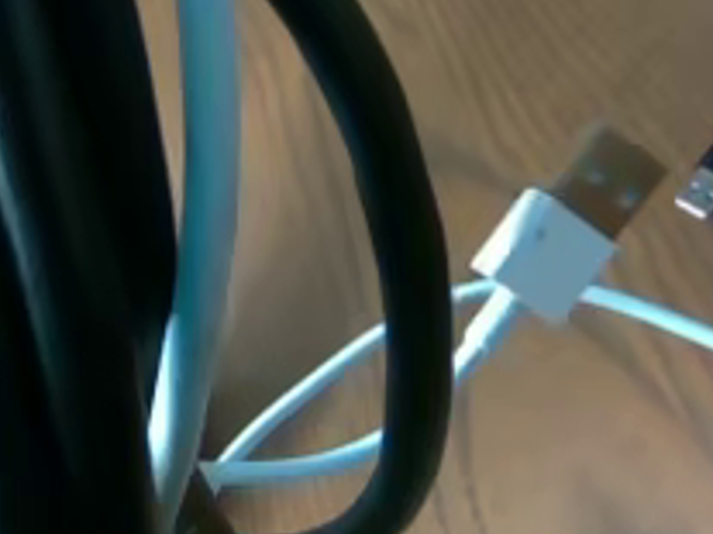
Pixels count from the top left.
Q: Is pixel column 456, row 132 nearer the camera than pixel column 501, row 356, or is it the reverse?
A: Pixel column 501, row 356
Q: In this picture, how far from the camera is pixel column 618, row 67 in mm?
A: 450 mm
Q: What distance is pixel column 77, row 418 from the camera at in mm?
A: 71 mm
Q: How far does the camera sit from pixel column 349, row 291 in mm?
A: 503 mm
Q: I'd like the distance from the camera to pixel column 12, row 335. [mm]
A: 69 mm
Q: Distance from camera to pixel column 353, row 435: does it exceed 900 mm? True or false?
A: False
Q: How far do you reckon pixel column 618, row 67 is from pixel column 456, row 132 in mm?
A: 76 mm
